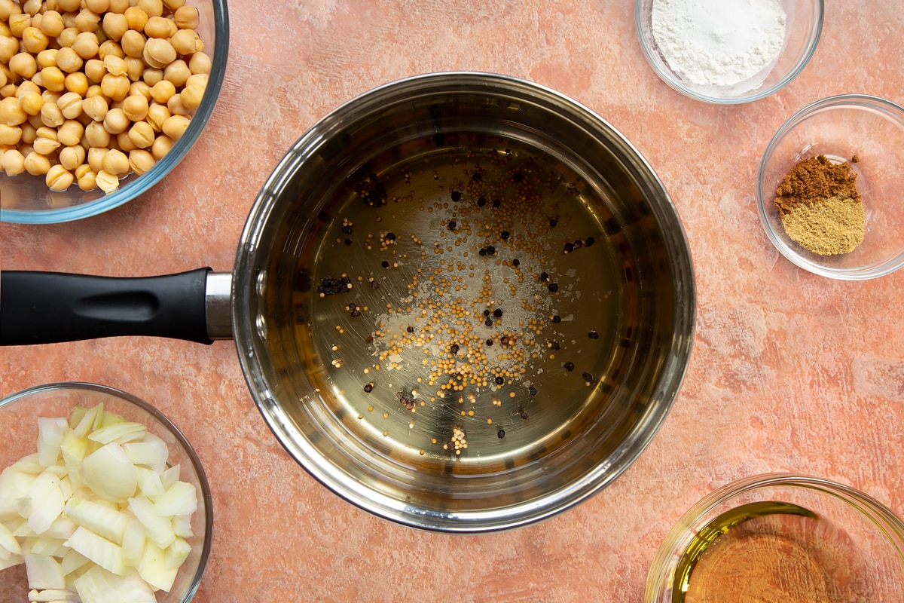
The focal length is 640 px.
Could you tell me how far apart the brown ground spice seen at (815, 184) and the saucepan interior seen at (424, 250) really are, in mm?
around 171 mm
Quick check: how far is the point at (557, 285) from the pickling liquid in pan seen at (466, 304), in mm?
around 40 mm
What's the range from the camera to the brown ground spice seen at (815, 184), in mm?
around 275 mm
